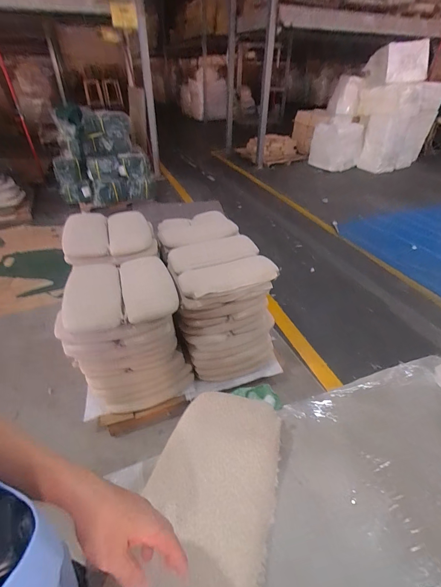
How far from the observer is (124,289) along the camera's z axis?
1337 millimetres

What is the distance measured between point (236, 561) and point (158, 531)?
19.1 centimetres

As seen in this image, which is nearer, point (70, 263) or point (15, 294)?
point (70, 263)

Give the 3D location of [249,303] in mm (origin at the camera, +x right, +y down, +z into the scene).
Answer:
(135, 48, 1374)

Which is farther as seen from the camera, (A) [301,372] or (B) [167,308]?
(A) [301,372]

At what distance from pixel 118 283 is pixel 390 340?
180.4 centimetres

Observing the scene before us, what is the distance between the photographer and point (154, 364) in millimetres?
1359

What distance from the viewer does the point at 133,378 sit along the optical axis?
54.05 inches

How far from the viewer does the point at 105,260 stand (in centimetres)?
142.3

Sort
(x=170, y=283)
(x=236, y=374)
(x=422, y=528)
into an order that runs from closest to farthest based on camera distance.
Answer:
(x=422, y=528), (x=170, y=283), (x=236, y=374)

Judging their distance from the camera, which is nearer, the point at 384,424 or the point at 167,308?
the point at 384,424

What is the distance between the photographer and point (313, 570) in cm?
51.3

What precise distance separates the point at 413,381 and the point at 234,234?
3.758ft

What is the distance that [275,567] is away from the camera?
0.511 meters

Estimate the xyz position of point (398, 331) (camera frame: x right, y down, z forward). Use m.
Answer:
(1.239, 0.262, 2.072)

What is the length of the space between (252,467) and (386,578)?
27.1 cm

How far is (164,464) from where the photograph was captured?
580mm

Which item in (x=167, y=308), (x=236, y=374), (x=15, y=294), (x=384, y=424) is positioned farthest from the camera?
(x=15, y=294)

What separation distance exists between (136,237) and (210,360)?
816 mm

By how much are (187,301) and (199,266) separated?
23.7cm

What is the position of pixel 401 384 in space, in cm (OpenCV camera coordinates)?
(47.1, 23.7, 77.6)

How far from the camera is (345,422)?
28.05 inches

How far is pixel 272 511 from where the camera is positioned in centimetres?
56.2
